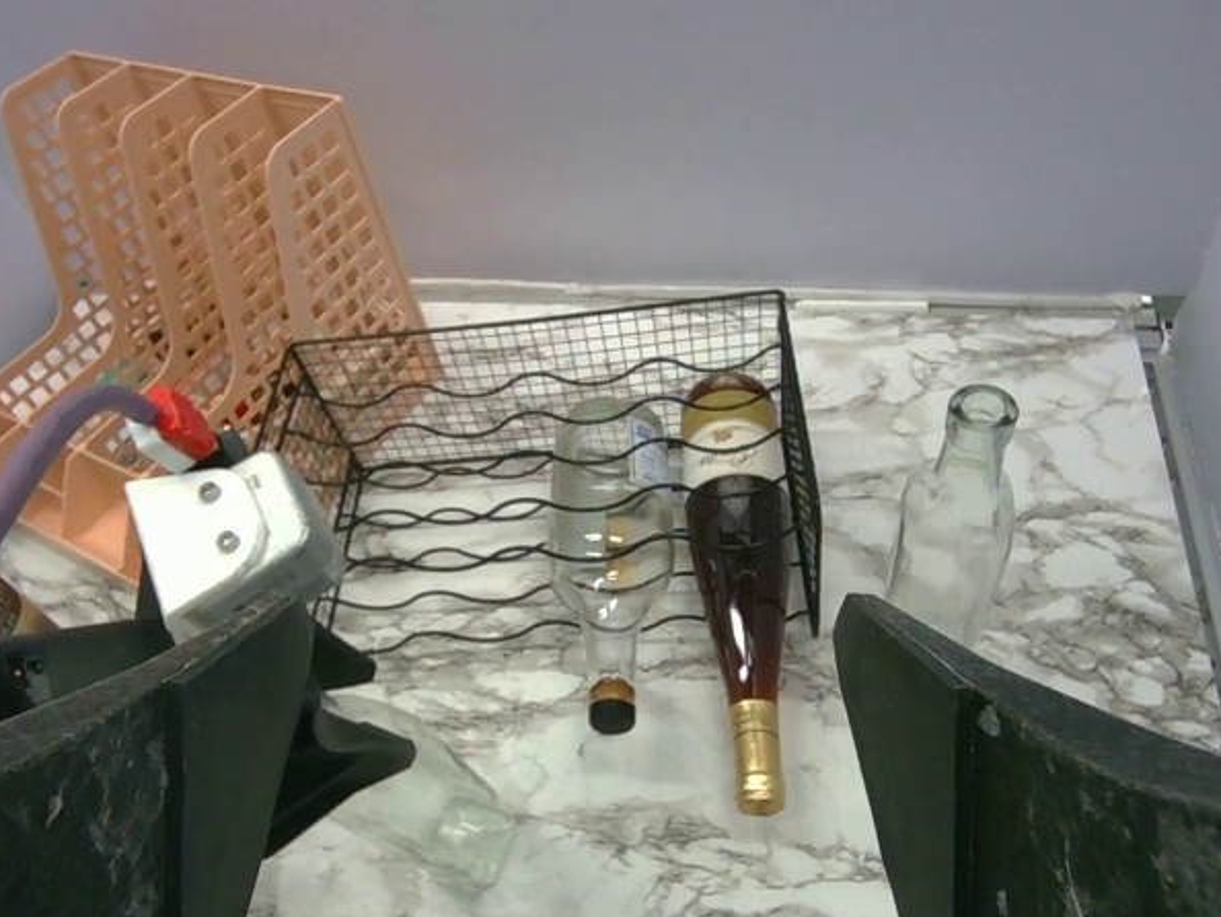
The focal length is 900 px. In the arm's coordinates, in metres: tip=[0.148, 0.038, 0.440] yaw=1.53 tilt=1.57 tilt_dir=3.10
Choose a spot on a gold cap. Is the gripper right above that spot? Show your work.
Gold cap: at (757, 710)
Where the gripper would land: below the picture
Offset right in the picture ≈ 0.044 m
Offset up in the picture ≈ 0.167 m
Picture right, in the arm's axes = (cos(yaw), sin(yaw)) = (cos(1.53), sin(1.53)) = (0.041, 0.999)
Picture up, in the arm's axes = (-sin(yaw), cos(yaw)) = (-0.999, 0.041)
Move = offset right * picture right + offset up * picture up = 0.044 * (0.041, 0.999) + 0.167 * (-0.999, 0.041) = (-0.165, 0.051) m
Target = tip + move = (0.148, 0.038) + (-0.165, 0.051) = (-0.017, 0.089) m
Length of the move = sqrt((-0.165)^2 + 0.051^2) = 0.173 m
Lined up (within 0.02 m)? 0.173 >= 0.02, so no
